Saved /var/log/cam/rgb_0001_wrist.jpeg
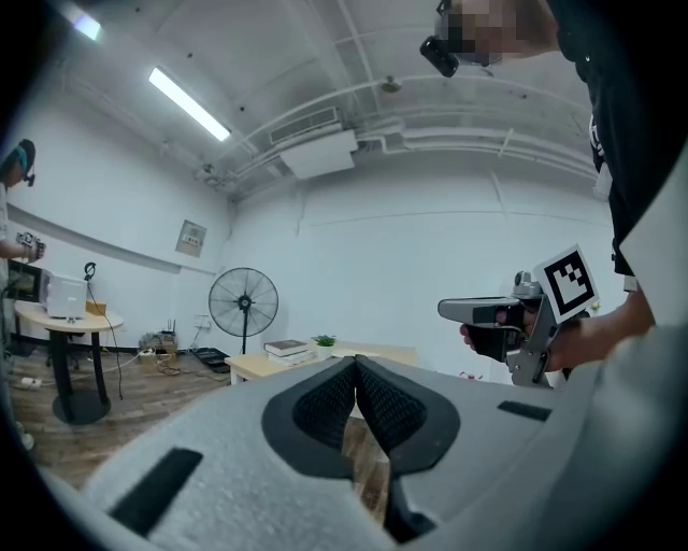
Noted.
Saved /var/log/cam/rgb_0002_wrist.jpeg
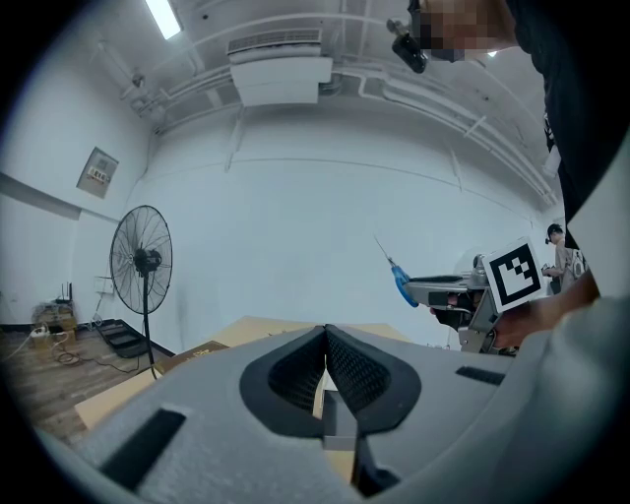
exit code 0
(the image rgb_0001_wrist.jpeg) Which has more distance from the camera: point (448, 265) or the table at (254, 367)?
Of the two, the table at (254, 367) and point (448, 265), the farther is point (448, 265).
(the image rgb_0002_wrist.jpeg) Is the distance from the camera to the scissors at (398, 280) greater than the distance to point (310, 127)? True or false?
False
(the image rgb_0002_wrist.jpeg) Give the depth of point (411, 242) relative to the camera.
The depth of point (411, 242) is 3.8 feet.
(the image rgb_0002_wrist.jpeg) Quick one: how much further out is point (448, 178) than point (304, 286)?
The front-to-back separation from point (304, 286) back to point (448, 178) is 0.6 feet.
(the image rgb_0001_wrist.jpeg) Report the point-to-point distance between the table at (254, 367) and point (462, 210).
distance from the table at (254, 367) to point (462, 210) is roughly 7.3 feet
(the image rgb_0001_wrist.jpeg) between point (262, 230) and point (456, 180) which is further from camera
Looking at point (262, 230) and point (456, 180), the one further back is point (262, 230).
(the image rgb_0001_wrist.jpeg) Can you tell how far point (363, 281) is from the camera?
Point (363, 281) sits 5.6 feet from the camera.
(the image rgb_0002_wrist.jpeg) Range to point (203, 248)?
Relative to the camera, point (203, 248) sits at a depth of 3.7 feet.
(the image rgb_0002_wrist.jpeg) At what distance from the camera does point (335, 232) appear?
In camera coordinates, point (335, 232) has a depth of 3.8 feet.
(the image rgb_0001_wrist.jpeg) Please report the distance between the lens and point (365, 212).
The image puts point (365, 212) at a depth of 6.1 feet.
